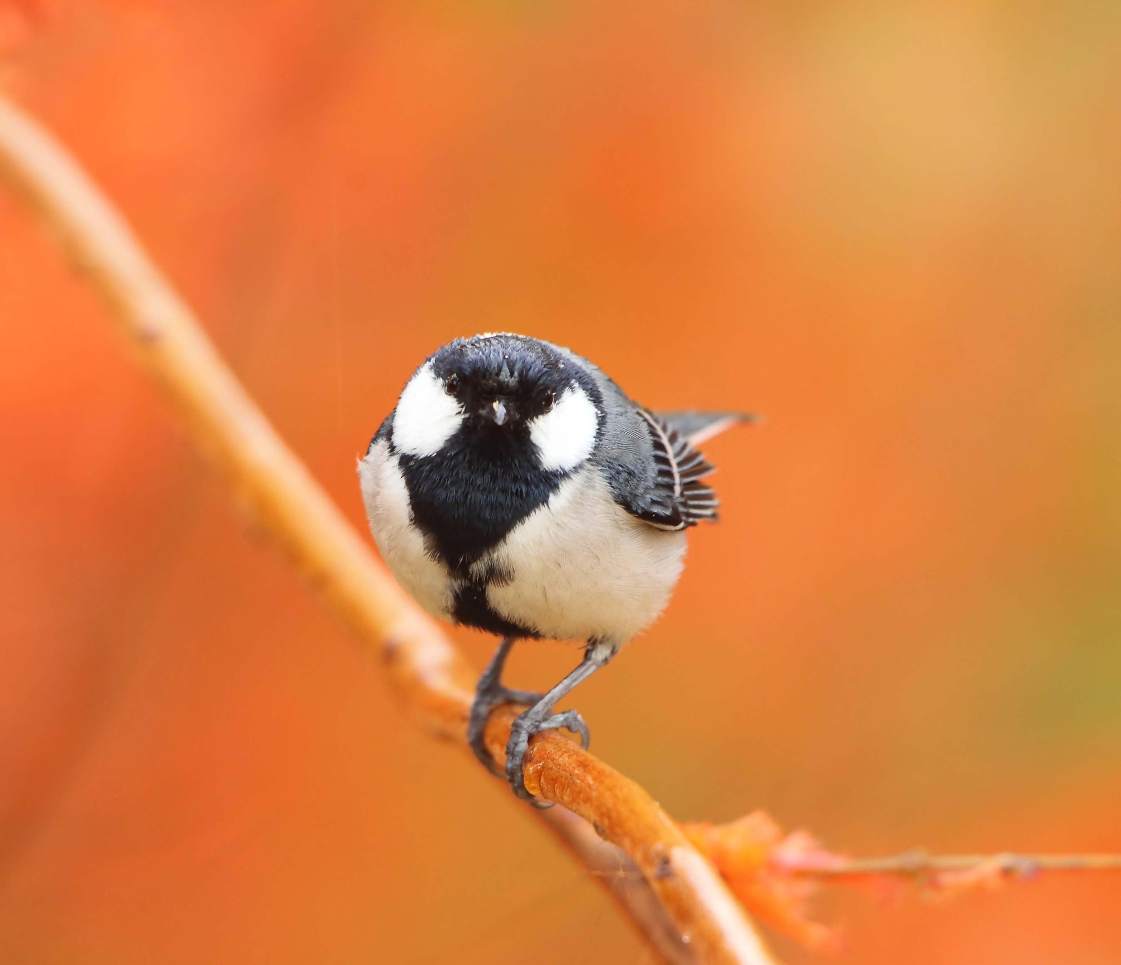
Determine the physical width of the small bird seen at column 534, row 508. Spell it out.
six centimetres
Can you tell how far the small bird seen at column 534, row 508 is from the camera? Spell it out.
twenty-seven centimetres
